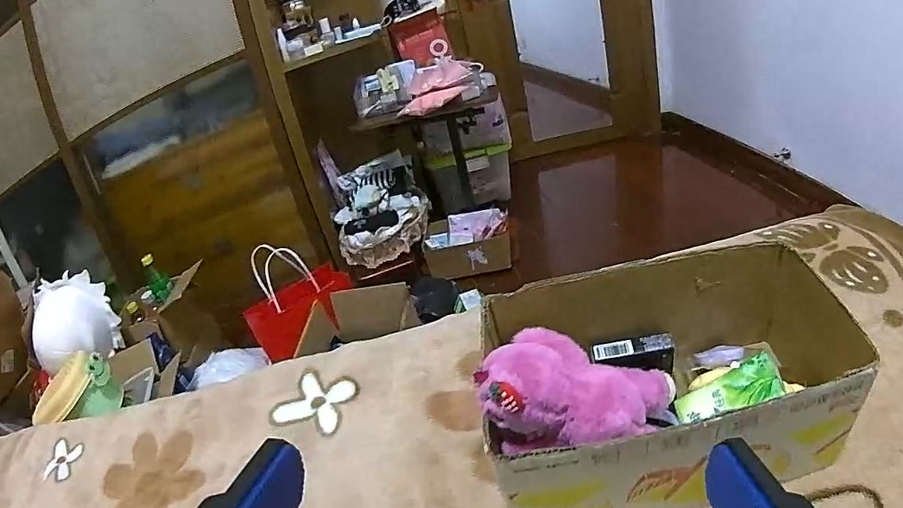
Q: To nest the pink plush bear onto the green tissue pack, which horizontal direction must the pink plush bear move as the camera sees it: left or right?
A: right
B: left
A: A
Q: To guide a person at the camera from the pink plush bear to the green tissue pack, do I say go right or left?
A: left
B: right
A: B
Q: Tapping the black box seen at (x=631, y=348) on its left edge sends it which way, away from the centre or toward the centre of the image?
A: toward the centre
B: away from the centre
A: B
